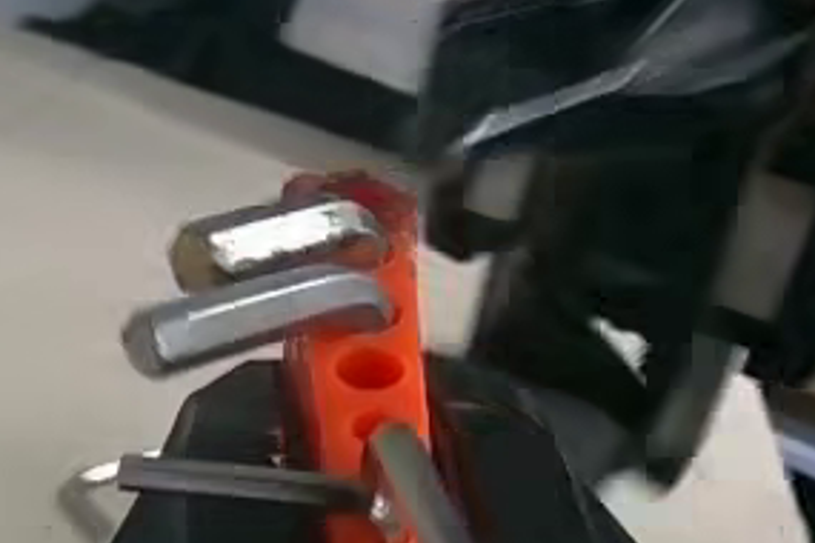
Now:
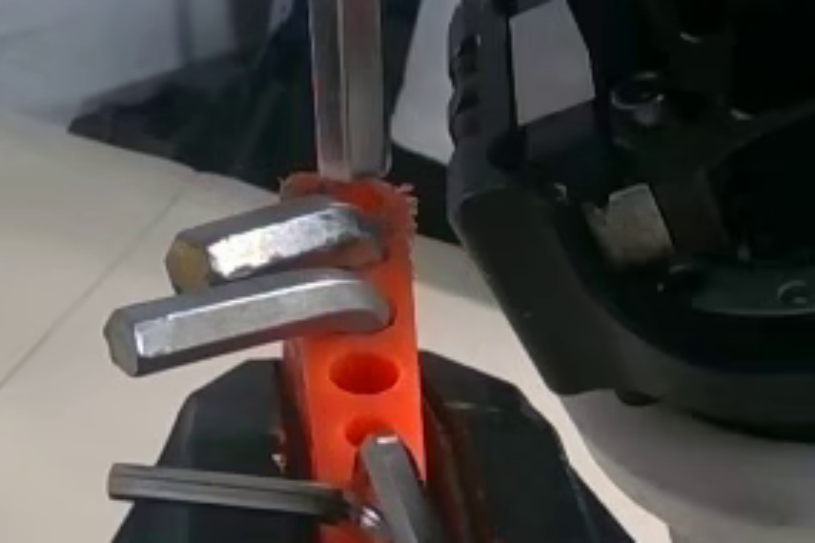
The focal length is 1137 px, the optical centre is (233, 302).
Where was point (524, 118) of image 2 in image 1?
on the gripper
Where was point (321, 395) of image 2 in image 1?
on the gripper
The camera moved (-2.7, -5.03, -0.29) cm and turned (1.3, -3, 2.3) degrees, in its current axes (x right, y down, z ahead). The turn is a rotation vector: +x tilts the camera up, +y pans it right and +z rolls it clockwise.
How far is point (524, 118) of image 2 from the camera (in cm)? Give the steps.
Same point in image 1: it moves with the camera, so can't triangulate
Depth by eye ≈ 10.3 cm
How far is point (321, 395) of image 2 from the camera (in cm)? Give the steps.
Same point in image 1: it moves with the camera, so can't triangulate
Depth by eye ≈ 7.8 cm
